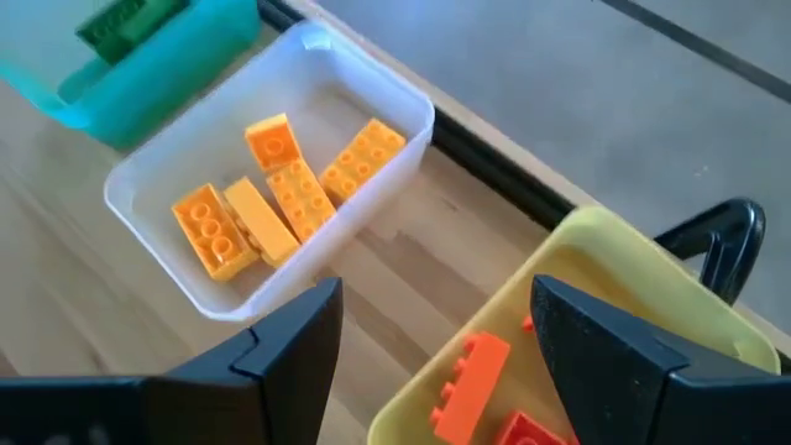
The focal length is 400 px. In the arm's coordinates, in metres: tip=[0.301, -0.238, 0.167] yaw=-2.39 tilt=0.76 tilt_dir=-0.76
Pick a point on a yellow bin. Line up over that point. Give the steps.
Yellow bin: at (595, 254)
Where the gripper would land: (432, 351)
Offset right in the image ≈ 0.111 m
Offset up in the image ≈ 0.060 m
Image right, in the arm's axes = (cos(yaw), sin(yaw)) = (cos(-2.39), sin(-2.39)) = (-0.731, -0.683)
Image up, in the arm's axes = (-sin(yaw), cos(yaw)) = (0.683, -0.731)
Move = offset right * image right + offset up * image up = 0.111 * (-0.731, -0.683) + 0.060 * (0.683, -0.731) = (-0.040, -0.120) m
Goal = tip + move = (0.301, -0.238) + (-0.040, -0.120) = (0.261, -0.358) m
Length of the move = sqrt((-0.040)^2 + (-0.120)^2) = 0.126 m
Lined up before the move (within 0.02 m)? 0.126 >= 0.02, so no
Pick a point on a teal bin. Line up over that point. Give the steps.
Teal bin: at (111, 97)
Where the gripper would land: (432, 351)
Offset right in the image ≈ -0.226 m
Offset up in the image ≈ 0.167 m
Image right, in the arm's axes = (cos(yaw), sin(yaw)) = (cos(-2.39), sin(-2.39)) = (-0.731, -0.683)
Image up, in the arm's axes = (-sin(yaw), cos(yaw)) = (0.683, -0.731)
Move = offset right * image right + offset up * image up = -0.226 * (-0.731, -0.683) + 0.167 * (0.683, -0.731) = (0.279, 0.032) m
Goal = tip + move = (0.301, -0.238) + (0.279, 0.032) = (0.580, -0.206) m
Length of the move = sqrt(0.279^2 + 0.032^2) = 0.281 m
Lined up before the move (within 0.02 m)? 0.281 >= 0.02, so no
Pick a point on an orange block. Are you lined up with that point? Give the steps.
Orange block: at (226, 254)
Where the gripper would land: (432, 351)
Offset right in the image ≈ -0.139 m
Offset up in the image ≈ 0.060 m
Image right, in the arm's axes = (cos(yaw), sin(yaw)) = (cos(-2.39), sin(-2.39)) = (-0.731, -0.683)
Image up, in the arm's axes = (-sin(yaw), cos(yaw)) = (0.683, -0.731)
Move = offset right * image right + offset up * image up = -0.139 * (-0.731, -0.683) + 0.060 * (0.683, -0.731) = (0.143, 0.051) m
Goal = tip + move = (0.301, -0.238) + (0.143, 0.051) = (0.444, -0.187) m
Length of the move = sqrt(0.143^2 + 0.051^2) = 0.152 m
Lined up (within 0.02 m)? 0.152 >= 0.02, so no
